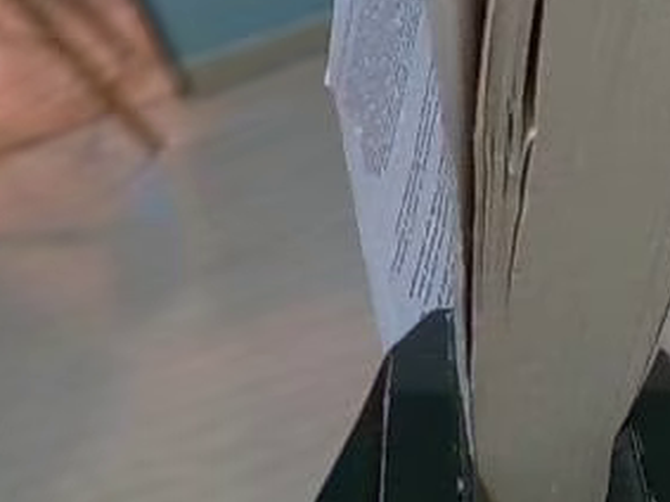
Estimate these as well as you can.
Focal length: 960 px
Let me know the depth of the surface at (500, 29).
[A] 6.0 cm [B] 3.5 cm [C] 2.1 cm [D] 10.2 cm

A

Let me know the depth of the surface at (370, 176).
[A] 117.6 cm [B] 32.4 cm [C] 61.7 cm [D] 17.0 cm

D

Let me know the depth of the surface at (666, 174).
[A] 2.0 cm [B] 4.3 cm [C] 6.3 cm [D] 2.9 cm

C

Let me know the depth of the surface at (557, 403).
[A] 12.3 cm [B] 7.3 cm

B

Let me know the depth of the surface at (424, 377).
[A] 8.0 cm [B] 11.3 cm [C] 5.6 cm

A

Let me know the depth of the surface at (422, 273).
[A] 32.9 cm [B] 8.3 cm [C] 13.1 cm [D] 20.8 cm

C

